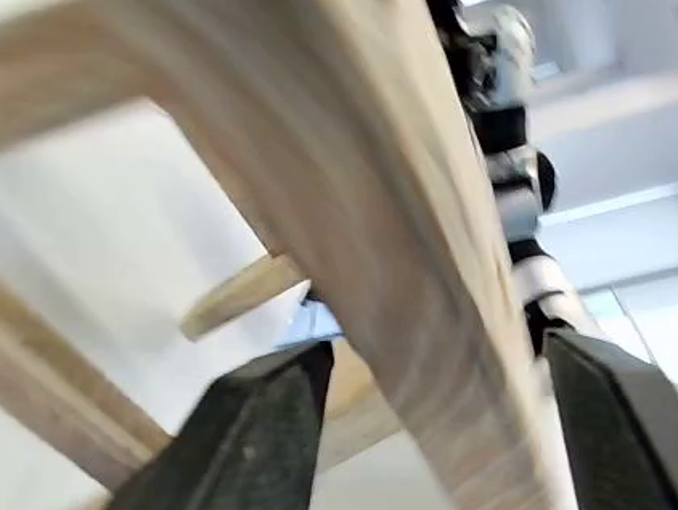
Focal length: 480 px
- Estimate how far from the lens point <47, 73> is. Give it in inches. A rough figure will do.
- 5 in.
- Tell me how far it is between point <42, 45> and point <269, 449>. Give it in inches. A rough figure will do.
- 4 in.
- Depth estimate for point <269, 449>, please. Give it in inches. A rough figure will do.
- 3 in.
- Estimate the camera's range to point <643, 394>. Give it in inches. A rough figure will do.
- 2 in.
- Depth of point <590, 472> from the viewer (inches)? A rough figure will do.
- 3 in.
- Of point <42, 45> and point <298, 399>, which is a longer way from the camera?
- Point <42, 45>.
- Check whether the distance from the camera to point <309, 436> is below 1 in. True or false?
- False.
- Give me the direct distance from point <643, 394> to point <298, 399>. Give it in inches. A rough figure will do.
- 2 in.
